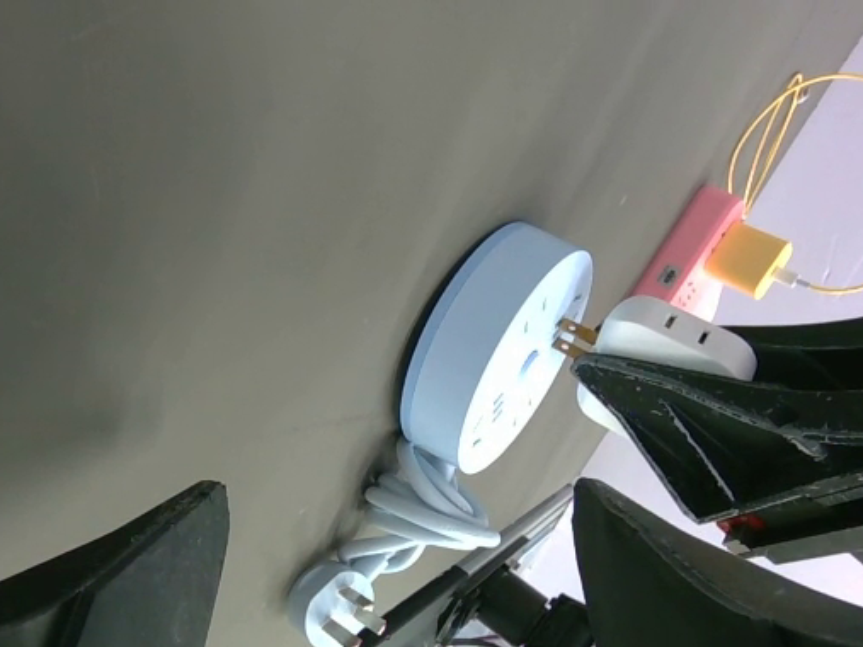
If a crop mistakenly cut the yellow adapter out of the photo, which half was removed, right or left?

Right

If a depth map placed the white plug block at pixel (x=647, y=331) at the distance where the yellow adapter really is, would the mapped distance for the white plug block at pixel (x=647, y=331) be too high or too low?

Too high

To measure how far the white plug block at pixel (x=647, y=331) is from the gripper, holding the tape's zero end at the gripper, which way would the tape run as seen from the camera, right or left?

Right

Holding the yellow adapter still, which way must the gripper be shifted, right or left as the camera sees it, to end up at the yellow adapter?

Right

Camera's-eye view: which sideways move, left or right, would risk hitting the white plug block at pixel (x=647, y=331)?

Right

A vertical line starts at the photo's centre and slides sideways. To cross the pink socket block at pixel (x=674, y=280) before reaching a side edge, which way should it slide, left or right?

Right

